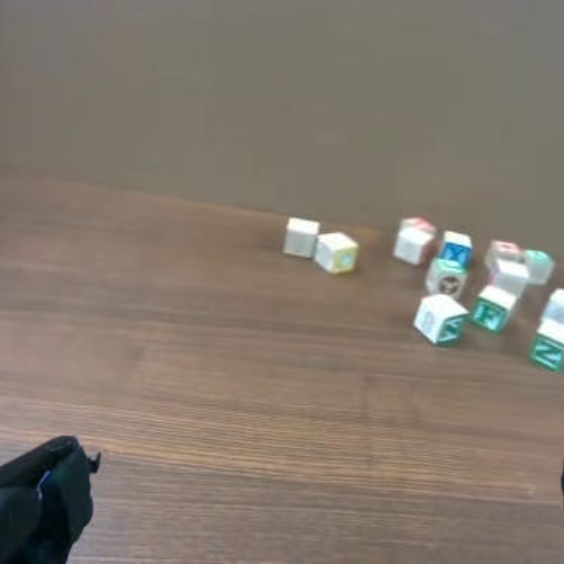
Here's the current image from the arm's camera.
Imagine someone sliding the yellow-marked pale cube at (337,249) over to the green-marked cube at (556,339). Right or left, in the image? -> right
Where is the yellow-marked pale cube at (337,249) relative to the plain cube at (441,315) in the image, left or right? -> left
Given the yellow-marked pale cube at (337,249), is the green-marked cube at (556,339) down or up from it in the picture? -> down
